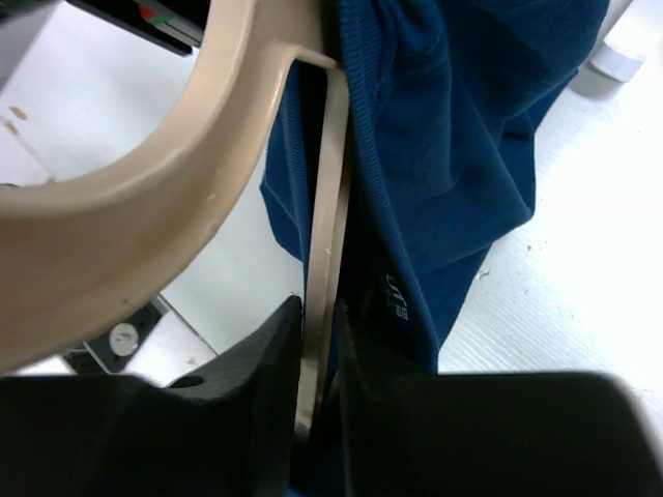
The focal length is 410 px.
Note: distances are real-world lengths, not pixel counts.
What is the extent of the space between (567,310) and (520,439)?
0.276m

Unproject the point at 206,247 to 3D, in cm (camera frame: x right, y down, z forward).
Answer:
(-11.2, -0.3, 36.0)

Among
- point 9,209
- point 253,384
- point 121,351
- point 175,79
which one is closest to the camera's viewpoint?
point 9,209

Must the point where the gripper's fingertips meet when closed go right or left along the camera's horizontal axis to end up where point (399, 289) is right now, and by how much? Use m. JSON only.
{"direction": "right", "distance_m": 0.027}

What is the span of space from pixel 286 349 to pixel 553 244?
240 millimetres

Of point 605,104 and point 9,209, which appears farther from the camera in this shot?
point 605,104

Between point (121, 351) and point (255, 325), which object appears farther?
point (121, 351)

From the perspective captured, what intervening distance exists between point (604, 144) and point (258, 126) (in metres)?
0.279

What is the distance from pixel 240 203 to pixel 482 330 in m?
0.220

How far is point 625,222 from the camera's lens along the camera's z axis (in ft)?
0.866

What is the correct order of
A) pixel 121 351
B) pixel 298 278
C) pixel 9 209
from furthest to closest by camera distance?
pixel 121 351 → pixel 298 278 → pixel 9 209

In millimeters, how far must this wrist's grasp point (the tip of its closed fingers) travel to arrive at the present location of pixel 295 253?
170

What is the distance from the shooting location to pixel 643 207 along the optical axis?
0.262 m

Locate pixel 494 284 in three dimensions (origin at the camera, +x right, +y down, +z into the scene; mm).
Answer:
(112, 23, 283)

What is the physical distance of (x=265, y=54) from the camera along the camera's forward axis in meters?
0.081

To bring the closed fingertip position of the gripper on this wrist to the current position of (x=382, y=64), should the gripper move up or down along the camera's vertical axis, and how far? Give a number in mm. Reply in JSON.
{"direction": "up", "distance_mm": 70}

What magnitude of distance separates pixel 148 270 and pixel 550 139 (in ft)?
0.960

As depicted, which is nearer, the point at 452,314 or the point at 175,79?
the point at 452,314

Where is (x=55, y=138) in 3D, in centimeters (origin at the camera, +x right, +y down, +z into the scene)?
(-29.6, -12.1, 43.1)

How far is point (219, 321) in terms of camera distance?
1.138ft

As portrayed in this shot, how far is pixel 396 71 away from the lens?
4.66 inches

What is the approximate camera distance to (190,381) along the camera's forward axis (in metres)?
0.075

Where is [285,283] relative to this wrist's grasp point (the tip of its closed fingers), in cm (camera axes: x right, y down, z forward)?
(-3.4, 0.6, 18.4)

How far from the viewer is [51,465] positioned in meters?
0.030

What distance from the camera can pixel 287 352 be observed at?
0.101 meters

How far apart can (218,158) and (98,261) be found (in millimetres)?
28

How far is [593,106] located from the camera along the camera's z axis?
0.279 meters
